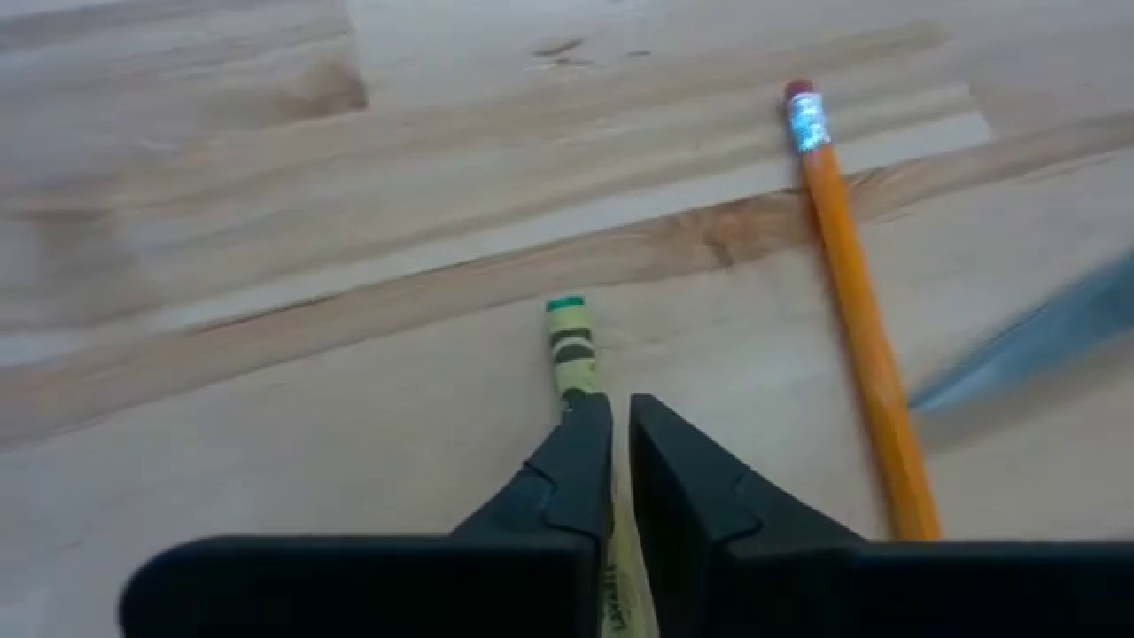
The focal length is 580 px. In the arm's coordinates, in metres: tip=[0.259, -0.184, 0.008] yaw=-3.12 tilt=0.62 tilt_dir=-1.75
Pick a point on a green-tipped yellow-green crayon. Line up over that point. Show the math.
Green-tipped yellow-green crayon: pixel (569, 318)
Where the gripper would land: (614, 427)
Gap right in the image ≈ -0.010 m
Gap up in the image ≈ 0.022 m
Image right, in the arm's axes = (cos(yaw), sin(yaw)) = (cos(-3.12), sin(-3.12)) = (-1.000, -0.022)
Image up, in the arm's axes = (-sin(yaw), cos(yaw)) = (0.022, -1.000)
Move = gap right × image right + gap up × image up = -0.010 × (-1.000, -0.022) + 0.022 × (0.022, -1.000) = (0.010, -0.022) m
Target = tip + move = (0.259, -0.184) + (0.010, -0.022) = (0.269, -0.206) m
Length of the move = √(0.010² + (-0.022)²) = 0.024 m
Lined up to begin with (within 0.02 m)? 0.024 ≥ 0.02, so no
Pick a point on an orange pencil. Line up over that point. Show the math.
Orange pencil: pixel (872, 355)
Where the gripper would land: (614, 427)
Gap right in the image ≈ 0.056 m
Gap up in the image ≈ 0.015 m
Image right, in the arm's axes = (cos(yaw), sin(yaw)) = (cos(-3.12), sin(-3.12)) = (-1.000, -0.022)
Image up, in the arm's axes = (-sin(yaw), cos(yaw)) = (0.022, -1.000)
Move = gap right × image right + gap up × image up = 0.056 × (-1.000, -0.022) + 0.015 × (0.022, -1.000) = (-0.056, -0.016) m
Target = tip + move = (0.259, -0.184) + (-0.056, -0.016) = (0.203, -0.200) m
Length of the move = √((-0.056)² + (-0.016)²) = 0.058 m
Lined up to begin with (within 0.02 m)? 0.058 ≥ 0.02, so no
